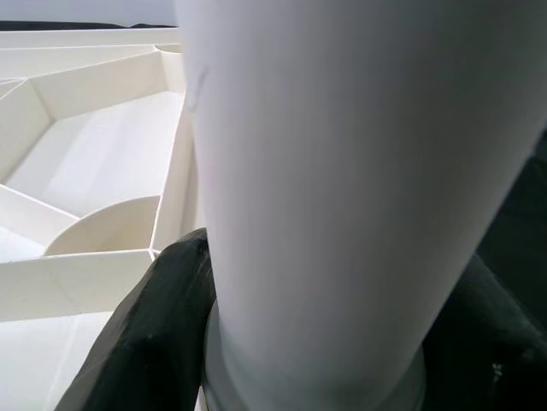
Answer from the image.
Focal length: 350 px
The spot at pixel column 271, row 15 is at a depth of 4 centimetres.
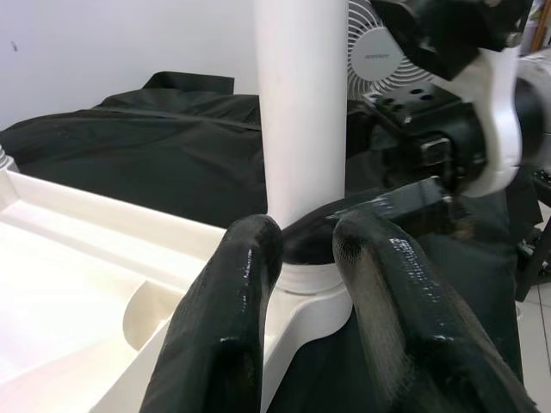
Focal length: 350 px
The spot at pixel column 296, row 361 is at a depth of 19 centimetres.
